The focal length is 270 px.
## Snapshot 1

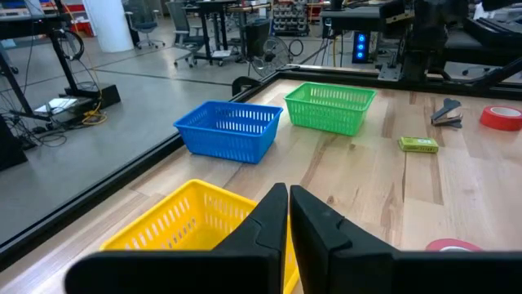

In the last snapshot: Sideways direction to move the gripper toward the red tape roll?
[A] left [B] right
B
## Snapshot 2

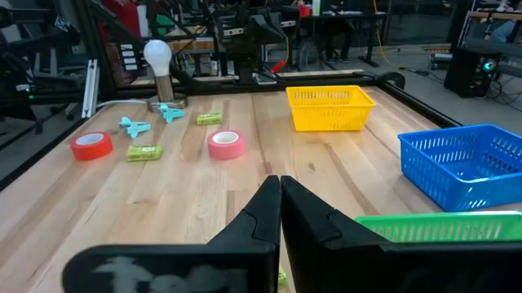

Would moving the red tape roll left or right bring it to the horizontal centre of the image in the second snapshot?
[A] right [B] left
A
